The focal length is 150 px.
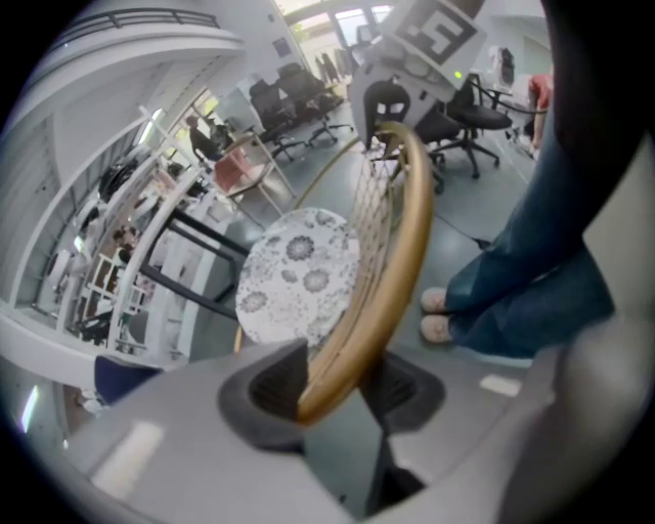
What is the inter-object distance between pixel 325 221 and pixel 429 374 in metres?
0.442

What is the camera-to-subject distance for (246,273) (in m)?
0.480

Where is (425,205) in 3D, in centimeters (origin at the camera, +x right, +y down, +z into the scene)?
(6.0, -3.5, 8.3)

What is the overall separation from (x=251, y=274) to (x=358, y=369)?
0.486m

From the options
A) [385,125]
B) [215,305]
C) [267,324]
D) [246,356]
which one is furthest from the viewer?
[215,305]

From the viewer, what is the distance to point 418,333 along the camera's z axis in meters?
0.741

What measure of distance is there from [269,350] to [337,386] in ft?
0.142

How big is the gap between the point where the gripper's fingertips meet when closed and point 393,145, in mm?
232

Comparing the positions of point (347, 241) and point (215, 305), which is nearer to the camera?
point (347, 241)

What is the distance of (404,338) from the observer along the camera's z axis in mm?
752

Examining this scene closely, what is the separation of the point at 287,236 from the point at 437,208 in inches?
45.57

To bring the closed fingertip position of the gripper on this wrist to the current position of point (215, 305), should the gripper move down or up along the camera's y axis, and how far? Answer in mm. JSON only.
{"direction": "down", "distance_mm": 222}

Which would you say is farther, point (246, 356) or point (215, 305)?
point (215, 305)

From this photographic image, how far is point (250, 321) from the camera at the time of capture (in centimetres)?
39.4

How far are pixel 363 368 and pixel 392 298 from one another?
0.142ft

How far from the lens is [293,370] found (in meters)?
0.079

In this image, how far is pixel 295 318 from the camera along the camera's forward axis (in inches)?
15.49

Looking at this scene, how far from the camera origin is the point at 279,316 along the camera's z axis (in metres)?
0.403

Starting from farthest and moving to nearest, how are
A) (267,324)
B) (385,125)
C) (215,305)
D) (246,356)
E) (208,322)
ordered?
(208,322) → (215,305) → (267,324) → (385,125) → (246,356)

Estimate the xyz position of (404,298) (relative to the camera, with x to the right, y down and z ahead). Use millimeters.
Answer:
(41, 20, 76)

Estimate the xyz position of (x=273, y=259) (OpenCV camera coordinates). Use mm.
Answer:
(-178, -7, 494)

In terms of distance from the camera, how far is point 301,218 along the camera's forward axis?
0.486 meters

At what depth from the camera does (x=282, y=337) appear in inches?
14.26

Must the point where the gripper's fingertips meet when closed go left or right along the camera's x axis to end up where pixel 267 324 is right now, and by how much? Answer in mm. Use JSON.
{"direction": "left", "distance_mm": 172}

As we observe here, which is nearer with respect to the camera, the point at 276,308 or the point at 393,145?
the point at 393,145

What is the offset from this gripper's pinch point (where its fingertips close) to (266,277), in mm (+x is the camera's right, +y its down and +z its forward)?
(-203, -1, 362)

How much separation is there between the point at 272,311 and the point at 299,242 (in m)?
0.229
